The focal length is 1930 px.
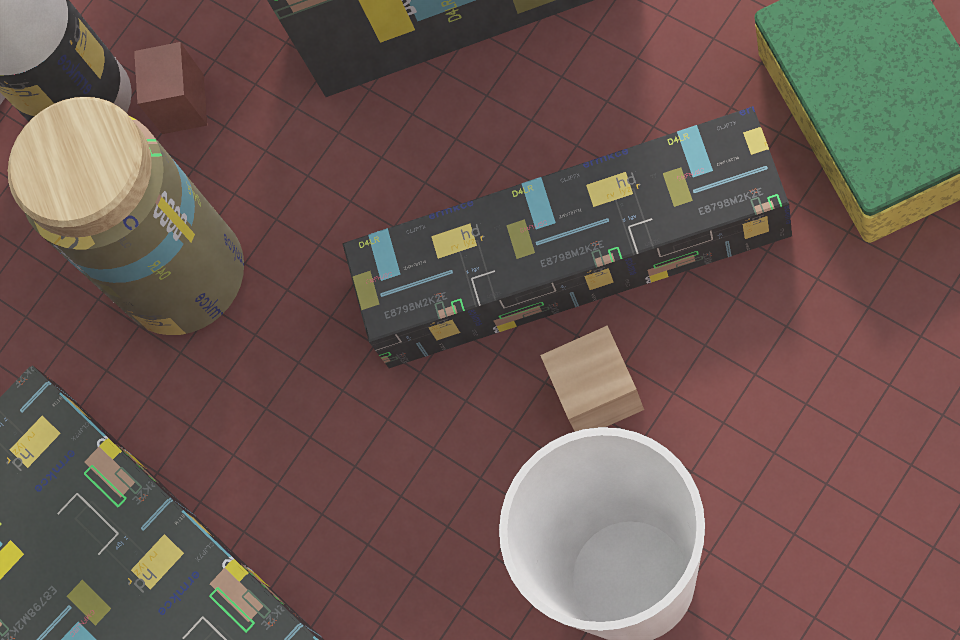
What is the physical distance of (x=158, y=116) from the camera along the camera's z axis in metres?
0.89

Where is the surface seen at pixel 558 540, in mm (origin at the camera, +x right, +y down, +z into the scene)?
(32, 89, 775)

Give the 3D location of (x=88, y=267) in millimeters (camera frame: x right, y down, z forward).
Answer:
(-160, -21, 788)

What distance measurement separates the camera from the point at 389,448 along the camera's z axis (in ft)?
2.75

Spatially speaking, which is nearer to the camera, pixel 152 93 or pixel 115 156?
pixel 115 156

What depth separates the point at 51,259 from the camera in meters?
0.90

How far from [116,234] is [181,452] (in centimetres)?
13.0

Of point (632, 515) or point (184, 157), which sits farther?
point (184, 157)

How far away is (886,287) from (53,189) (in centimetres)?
34.7

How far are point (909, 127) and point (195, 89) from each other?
1.067 ft

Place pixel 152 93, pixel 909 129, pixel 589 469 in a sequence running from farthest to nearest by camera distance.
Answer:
pixel 152 93 > pixel 909 129 > pixel 589 469

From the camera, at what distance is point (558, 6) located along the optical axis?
2.899ft

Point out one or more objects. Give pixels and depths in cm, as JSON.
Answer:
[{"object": "box", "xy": [569, 238], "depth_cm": 81.1}, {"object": "cup", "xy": [605, 534], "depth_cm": 80.3}]

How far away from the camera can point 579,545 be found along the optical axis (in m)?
0.80

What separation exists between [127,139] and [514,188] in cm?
16.8

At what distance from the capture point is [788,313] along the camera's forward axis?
2.700 feet

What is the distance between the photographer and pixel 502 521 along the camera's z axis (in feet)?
2.35

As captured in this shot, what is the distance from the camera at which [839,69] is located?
814mm
